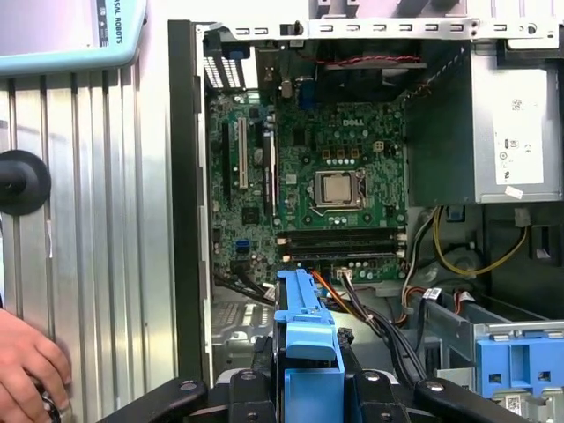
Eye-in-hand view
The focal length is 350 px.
### Please tell me the depth of the point at (434, 177) as seen from the camera. (in meters) Answer in JSON.
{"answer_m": 0.380}

### What's the depth to the point at (130, 48)? (in meters) Answer in JSON.
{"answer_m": 0.408}

### What is the distance between the camera and the point at (232, 166)? (in meters) Answer in JSON.
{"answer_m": 0.431}

